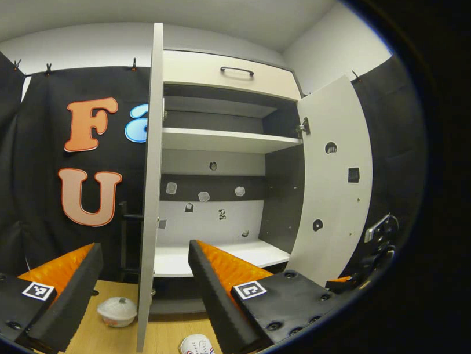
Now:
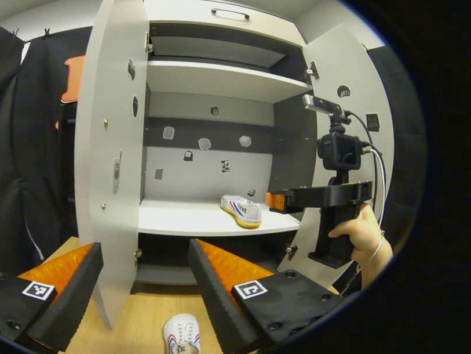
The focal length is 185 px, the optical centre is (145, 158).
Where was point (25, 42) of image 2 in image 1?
[26, 76]
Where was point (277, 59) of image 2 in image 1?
[270, 111]
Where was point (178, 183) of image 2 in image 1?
[179, 231]
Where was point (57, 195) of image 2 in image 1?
[58, 239]
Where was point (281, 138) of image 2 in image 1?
[272, 186]
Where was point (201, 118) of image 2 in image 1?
[201, 173]
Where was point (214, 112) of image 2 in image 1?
[212, 167]
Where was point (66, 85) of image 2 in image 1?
[69, 132]
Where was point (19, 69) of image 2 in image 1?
[20, 108]
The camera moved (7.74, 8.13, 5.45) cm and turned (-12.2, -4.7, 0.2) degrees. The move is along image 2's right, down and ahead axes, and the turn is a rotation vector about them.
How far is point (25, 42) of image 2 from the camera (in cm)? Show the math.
Match in image 1: (26, 76)
Lens distortion: too large to triangulate
Depth by eye ≈ 77.9 cm
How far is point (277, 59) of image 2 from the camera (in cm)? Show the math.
Match in image 1: (270, 111)
Lens distortion: too large to triangulate
Depth by eye ≈ 47.8 cm
